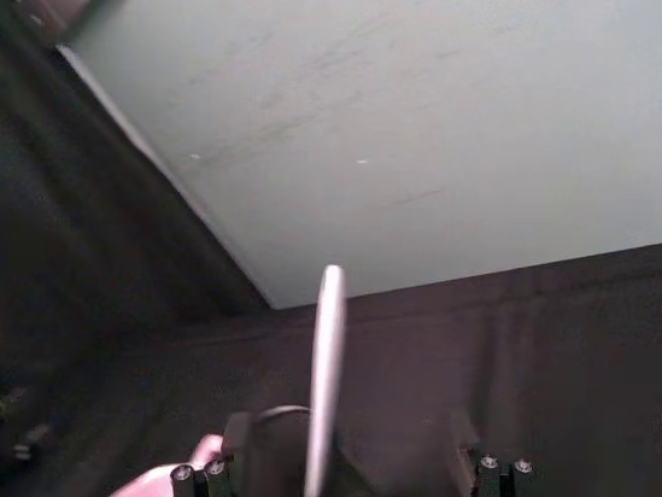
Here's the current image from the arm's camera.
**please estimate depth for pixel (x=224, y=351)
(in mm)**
~588 mm

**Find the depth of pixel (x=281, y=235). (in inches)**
~38.2 in

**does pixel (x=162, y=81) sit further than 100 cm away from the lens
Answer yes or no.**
no

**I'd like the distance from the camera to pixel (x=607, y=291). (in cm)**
~34.4 cm

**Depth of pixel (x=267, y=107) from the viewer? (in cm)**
~78.9 cm

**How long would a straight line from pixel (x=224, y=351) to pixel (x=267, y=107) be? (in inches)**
~16.4 in

